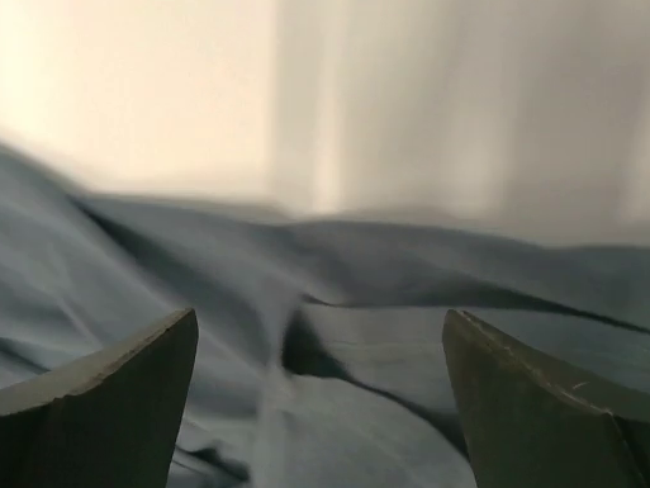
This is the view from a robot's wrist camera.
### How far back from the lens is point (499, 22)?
162mm

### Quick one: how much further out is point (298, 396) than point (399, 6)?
36mm

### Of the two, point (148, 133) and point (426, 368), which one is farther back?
point (148, 133)

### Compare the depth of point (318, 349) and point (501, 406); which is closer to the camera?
point (501, 406)

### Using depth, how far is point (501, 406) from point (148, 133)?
225mm

